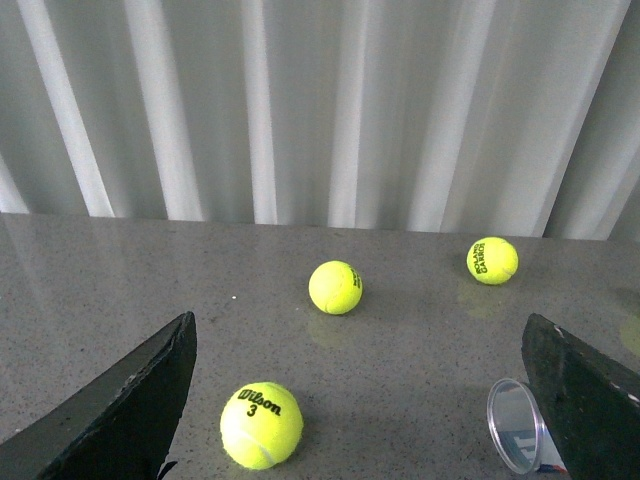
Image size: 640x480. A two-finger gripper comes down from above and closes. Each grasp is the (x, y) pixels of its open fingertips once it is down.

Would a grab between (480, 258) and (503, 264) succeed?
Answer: No

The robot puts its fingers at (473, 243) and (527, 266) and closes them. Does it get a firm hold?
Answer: No

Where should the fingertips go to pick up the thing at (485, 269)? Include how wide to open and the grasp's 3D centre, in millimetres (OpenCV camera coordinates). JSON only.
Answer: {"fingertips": [[465, 250], [518, 275]], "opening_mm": 84, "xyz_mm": [248, 24, 575]}

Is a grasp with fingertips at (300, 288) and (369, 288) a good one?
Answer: Yes

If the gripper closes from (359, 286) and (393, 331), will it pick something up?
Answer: No

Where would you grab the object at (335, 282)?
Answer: [[302, 291], [367, 290]]

